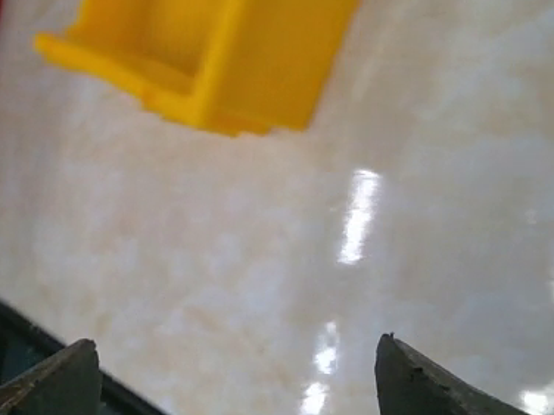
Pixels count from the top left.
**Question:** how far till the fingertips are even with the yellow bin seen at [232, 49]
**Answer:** That'd be 4.8 in.

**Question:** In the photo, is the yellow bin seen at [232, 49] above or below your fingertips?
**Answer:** The yellow bin seen at [232, 49] appears above the fingertips in the photo.

